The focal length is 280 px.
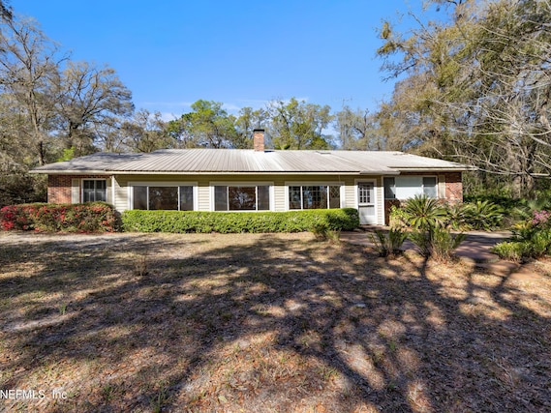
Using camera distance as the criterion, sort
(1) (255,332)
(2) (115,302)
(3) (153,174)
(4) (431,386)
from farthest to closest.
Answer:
1. (3) (153,174)
2. (2) (115,302)
3. (1) (255,332)
4. (4) (431,386)

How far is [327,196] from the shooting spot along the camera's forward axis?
13009mm

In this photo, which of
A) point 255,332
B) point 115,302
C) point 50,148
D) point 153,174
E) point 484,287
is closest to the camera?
point 255,332

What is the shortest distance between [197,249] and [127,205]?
5.59m

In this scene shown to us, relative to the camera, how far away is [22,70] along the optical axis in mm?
17031

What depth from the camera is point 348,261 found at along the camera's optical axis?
262 inches

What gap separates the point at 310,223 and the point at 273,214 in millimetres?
1561

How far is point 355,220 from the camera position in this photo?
39.5 feet

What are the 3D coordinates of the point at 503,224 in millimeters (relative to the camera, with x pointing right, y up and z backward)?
(10187, -821, -12601)

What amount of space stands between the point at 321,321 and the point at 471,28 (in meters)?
12.7

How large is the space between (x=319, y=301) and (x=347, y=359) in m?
1.46

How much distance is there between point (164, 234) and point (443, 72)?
57.6 feet

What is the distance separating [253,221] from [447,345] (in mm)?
8669

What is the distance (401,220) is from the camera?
40.5 feet

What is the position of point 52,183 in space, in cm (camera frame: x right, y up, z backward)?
(-1000, 105, -1231)

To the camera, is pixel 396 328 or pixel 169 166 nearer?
pixel 396 328

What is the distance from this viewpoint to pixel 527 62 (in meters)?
6.61

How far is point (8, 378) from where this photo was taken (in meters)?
2.47

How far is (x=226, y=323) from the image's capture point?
140 inches

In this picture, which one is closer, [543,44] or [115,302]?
[115,302]

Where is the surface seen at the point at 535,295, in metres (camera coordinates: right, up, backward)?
(4.21, -1.44, -4.56)

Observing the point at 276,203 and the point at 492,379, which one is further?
the point at 276,203

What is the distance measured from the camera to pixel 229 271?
584 cm
